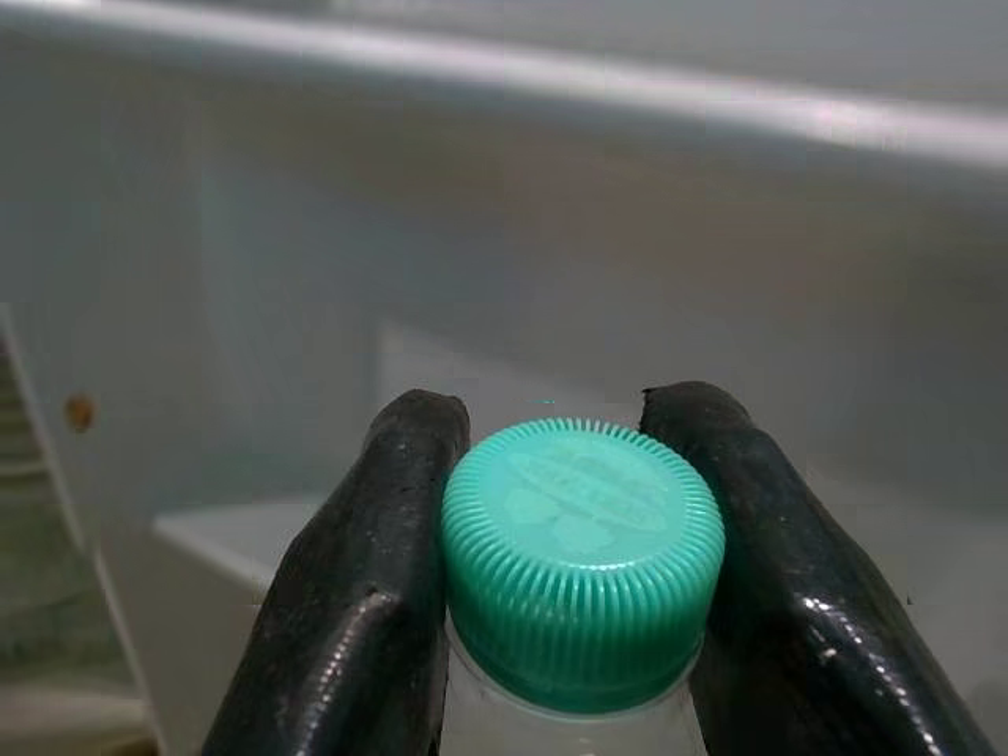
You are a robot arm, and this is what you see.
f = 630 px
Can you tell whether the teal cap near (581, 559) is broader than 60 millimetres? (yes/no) no
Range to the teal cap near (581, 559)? approx. 6.0 centimetres
